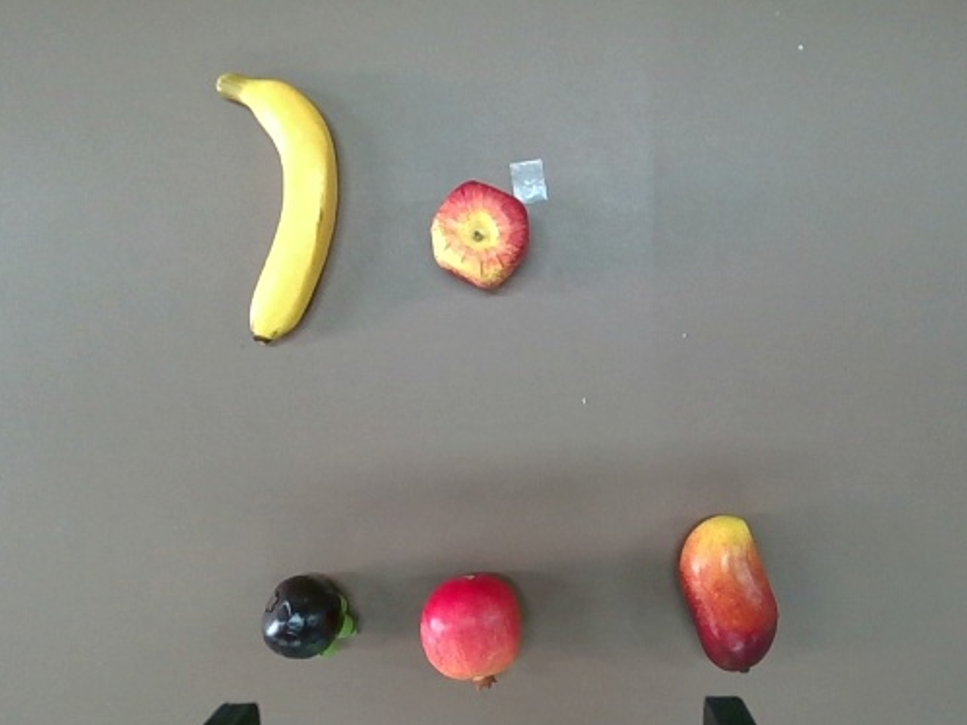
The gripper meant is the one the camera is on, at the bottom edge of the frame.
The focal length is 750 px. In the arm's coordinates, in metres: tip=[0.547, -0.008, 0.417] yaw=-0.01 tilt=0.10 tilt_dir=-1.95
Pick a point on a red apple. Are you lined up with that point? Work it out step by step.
Red apple: pixel (479, 229)
Going straight down, the gripper lands at: (541, 416)
Gap right in the image ≈ -0.038 m
Gap up in the image ≈ 0.137 m
Image right, in the arm's axes = (cos(yaw), sin(yaw)) = (cos(-0.01), sin(-0.01)) = (1.000, -0.010)
Image up, in the arm's axes = (-sin(yaw), cos(yaw)) = (0.010, 1.000)
Move = gap right · image right + gap up · image up = -0.038 · (1.000, -0.010) + 0.137 · (0.010, 1.000) = (-0.037, 0.137) m
Goal = tip + move = (0.547, -0.008) + (-0.037, 0.137) = (0.510, 0.129) m
Length of the move = √((-0.037)² + 0.137²) = 0.142 m
Lined up (within 0.02 m)? 0.142 ≥ 0.02, so no
